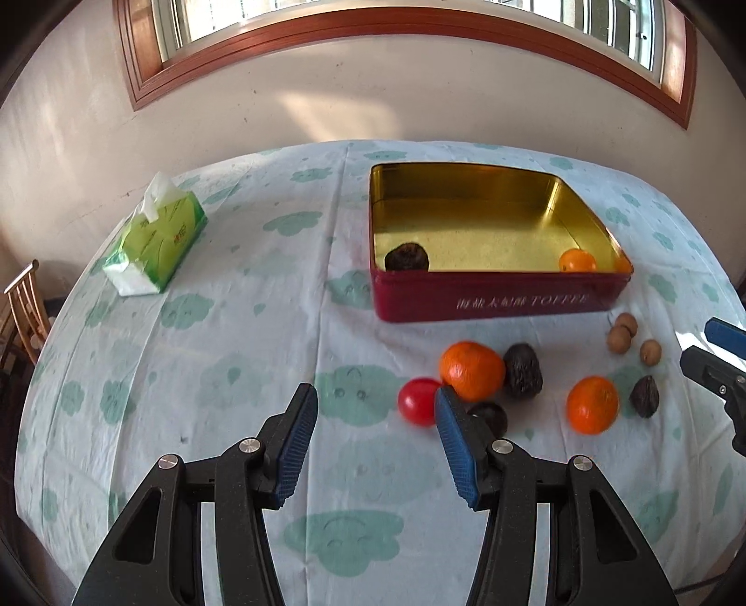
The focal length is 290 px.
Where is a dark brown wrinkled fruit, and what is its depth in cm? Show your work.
Position in the image: (410, 255)
Endpoints: (385, 256), (427, 256)
Size in pixels = 427 - 385 = 42 px
Real size ~ 3.5 cm
Depth = focal length * real size / size in pixels = 290 * 3.5 / 42 = 24.2 cm
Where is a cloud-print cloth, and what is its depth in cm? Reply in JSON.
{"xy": [265, 308], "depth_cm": 23.3}
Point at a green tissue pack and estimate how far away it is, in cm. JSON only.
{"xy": [169, 217], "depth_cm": 26.4}
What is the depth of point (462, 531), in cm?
12.6
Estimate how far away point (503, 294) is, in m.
0.190
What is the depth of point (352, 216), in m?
0.304
